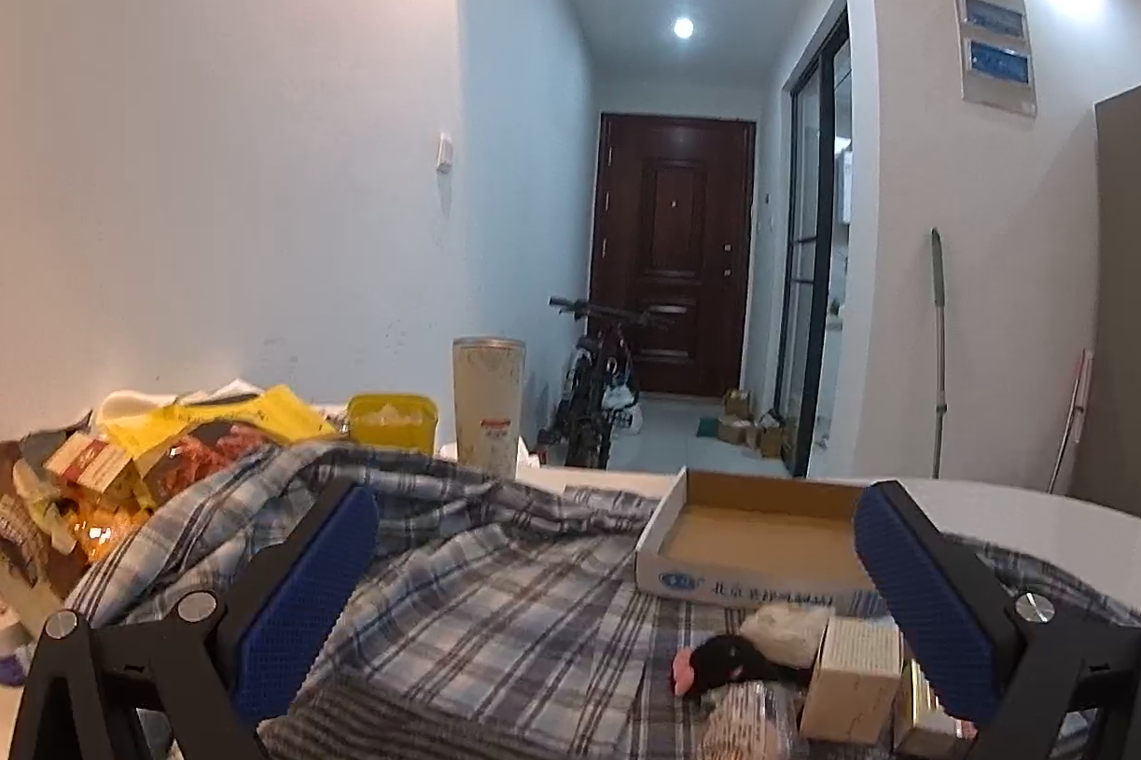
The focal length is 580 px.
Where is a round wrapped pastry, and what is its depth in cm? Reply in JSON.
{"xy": [744, 734], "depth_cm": 20.7}
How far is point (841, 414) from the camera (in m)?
1.831
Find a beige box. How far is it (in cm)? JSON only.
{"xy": [852, 669], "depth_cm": 22.3}
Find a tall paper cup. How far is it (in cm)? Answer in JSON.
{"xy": [490, 403], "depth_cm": 59.6}
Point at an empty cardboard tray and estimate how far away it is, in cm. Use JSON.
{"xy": [758, 543], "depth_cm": 49.9}
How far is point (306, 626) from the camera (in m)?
0.074
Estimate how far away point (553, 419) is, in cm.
320.6
